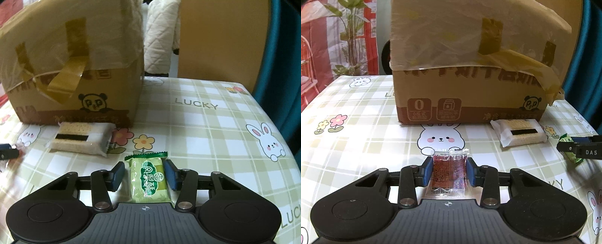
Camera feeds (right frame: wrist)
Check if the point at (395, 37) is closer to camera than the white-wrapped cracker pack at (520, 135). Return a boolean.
True
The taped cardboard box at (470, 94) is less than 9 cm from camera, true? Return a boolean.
False
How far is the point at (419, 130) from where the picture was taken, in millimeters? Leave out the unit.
243
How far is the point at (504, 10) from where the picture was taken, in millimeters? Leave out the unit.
137
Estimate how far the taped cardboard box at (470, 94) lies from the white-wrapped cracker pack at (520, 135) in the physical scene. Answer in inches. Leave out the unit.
4.4
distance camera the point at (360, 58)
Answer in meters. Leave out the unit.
0.765
